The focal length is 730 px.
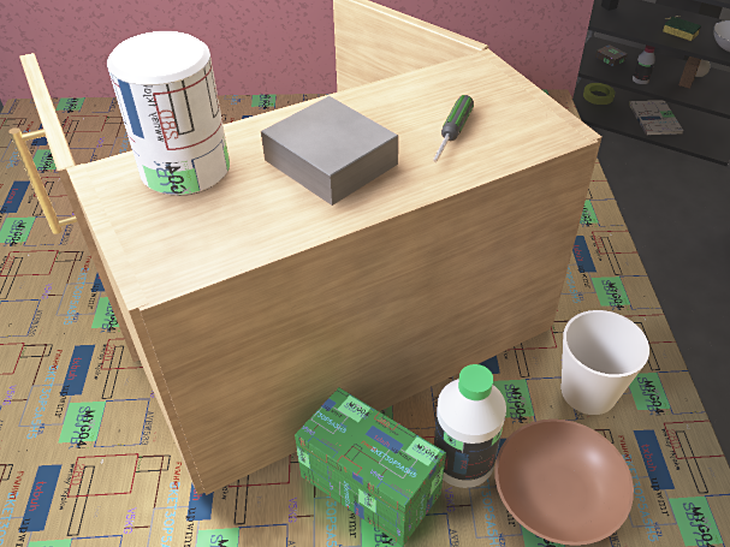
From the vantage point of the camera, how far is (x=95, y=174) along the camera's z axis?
63.2 cm

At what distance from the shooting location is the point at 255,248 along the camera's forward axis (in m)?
0.57

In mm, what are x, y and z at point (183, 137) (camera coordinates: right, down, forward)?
(-138, -104, 569)

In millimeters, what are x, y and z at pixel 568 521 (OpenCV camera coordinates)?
(193, 235, 682)

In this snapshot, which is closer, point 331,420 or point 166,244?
point 166,244

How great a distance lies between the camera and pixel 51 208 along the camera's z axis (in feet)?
2.82

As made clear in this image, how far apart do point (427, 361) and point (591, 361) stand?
7.46 inches

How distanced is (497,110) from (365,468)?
356 mm

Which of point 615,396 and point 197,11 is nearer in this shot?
point 615,396

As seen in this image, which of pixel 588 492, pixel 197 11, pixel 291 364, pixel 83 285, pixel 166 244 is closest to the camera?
pixel 166 244

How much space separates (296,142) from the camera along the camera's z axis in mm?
608

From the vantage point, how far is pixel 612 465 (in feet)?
2.31

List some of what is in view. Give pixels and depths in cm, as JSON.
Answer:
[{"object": "cup", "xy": [600, 352], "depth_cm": 78.6}, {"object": "box", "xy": [371, 464], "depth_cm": 64.7}, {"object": "bottle", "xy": [469, 426], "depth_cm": 64.3}, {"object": "bowl", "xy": [564, 482], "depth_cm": 71.0}]

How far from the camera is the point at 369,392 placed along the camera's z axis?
0.74 meters

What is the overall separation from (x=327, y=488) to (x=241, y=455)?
0.09 m

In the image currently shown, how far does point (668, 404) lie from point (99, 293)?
671 mm

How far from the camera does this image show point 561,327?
0.85 metres

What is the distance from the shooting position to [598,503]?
2.271 feet
